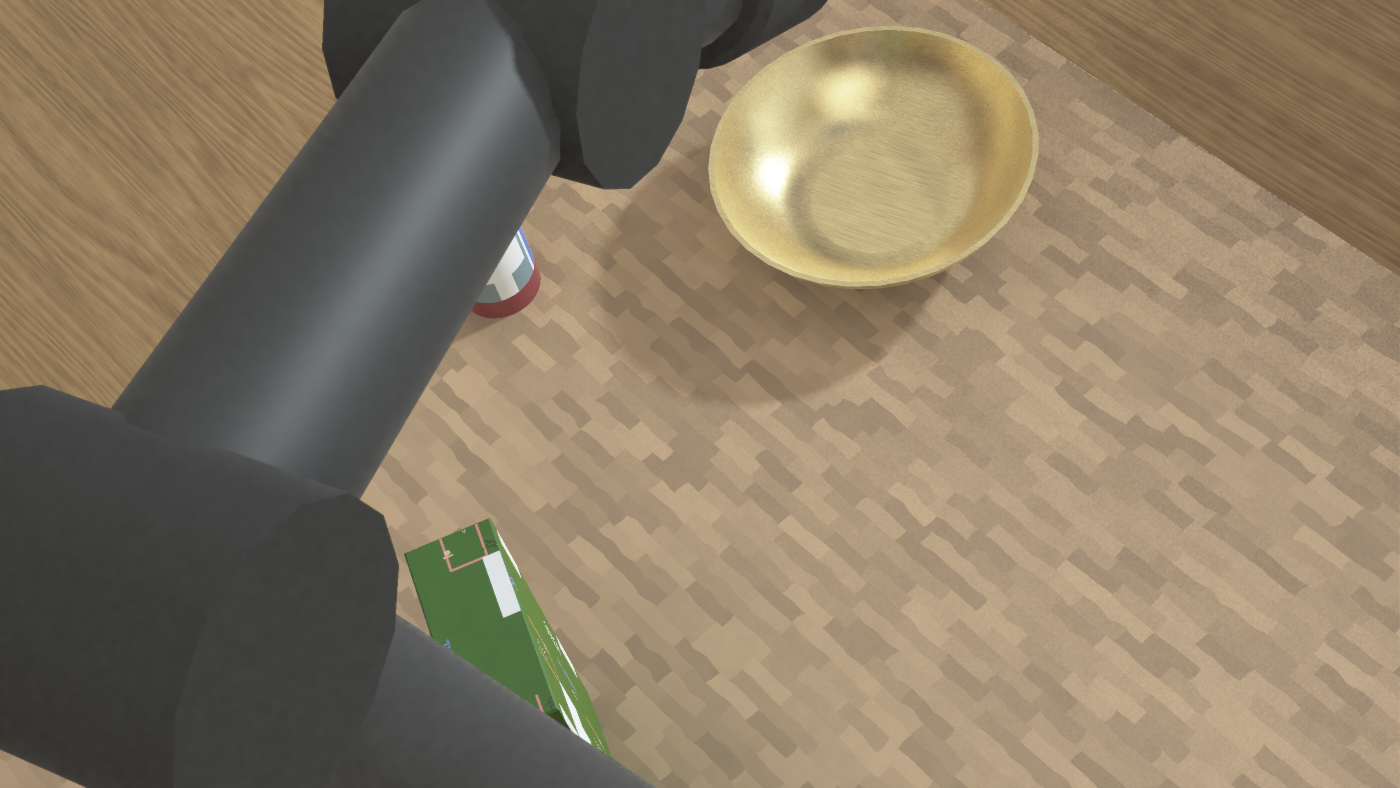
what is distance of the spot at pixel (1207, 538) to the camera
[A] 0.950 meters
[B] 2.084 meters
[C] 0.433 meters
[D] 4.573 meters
[A]
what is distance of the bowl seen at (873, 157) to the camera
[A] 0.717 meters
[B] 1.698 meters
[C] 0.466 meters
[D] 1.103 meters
[D]
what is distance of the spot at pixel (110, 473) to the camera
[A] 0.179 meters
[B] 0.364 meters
[B]
